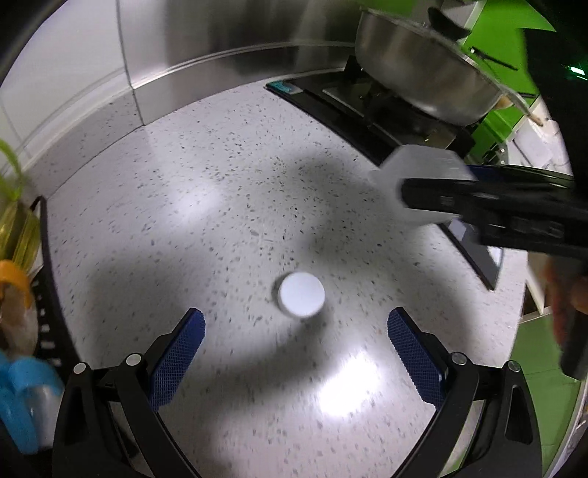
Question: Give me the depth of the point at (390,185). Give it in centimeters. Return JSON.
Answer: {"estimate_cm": 13.9}

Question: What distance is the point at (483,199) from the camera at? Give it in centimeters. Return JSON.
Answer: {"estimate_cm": 6.8}

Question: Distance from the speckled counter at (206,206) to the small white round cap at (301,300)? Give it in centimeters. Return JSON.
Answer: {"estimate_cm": 11.1}

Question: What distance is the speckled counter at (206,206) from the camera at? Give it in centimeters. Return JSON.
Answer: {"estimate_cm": 18.0}

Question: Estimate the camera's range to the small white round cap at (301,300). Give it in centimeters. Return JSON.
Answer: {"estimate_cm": 15.0}

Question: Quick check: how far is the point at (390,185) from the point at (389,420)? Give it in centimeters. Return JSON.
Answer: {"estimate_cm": 18.0}

